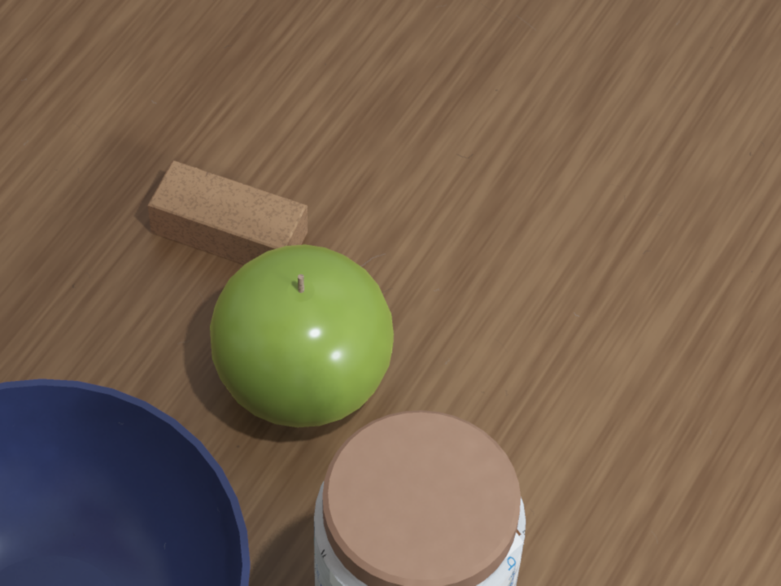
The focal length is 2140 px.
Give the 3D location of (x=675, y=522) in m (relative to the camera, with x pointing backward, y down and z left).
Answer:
(-0.898, 0.097, -0.120)

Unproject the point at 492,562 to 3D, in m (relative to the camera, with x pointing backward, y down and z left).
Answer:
(-0.757, 0.096, -0.036)

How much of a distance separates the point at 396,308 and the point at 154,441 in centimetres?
14.5

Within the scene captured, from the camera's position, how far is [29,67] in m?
1.021

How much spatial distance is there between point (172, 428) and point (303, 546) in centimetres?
8.3

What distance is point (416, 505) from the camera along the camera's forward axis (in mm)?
765

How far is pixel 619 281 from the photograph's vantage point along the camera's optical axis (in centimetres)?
96.3

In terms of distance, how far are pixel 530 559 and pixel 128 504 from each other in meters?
0.168

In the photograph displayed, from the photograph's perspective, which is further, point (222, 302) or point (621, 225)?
point (621, 225)

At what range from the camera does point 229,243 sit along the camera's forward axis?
3.125 feet

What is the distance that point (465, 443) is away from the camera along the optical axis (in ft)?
2.557

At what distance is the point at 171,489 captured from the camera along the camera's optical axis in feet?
2.833

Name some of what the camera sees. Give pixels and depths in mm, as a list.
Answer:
- box (224, 215): 949 mm

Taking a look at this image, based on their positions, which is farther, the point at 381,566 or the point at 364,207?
the point at 364,207

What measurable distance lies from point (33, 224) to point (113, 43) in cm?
11.0

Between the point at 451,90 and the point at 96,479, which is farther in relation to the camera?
the point at 451,90

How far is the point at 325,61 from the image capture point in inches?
40.46

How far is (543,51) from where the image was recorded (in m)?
1.034
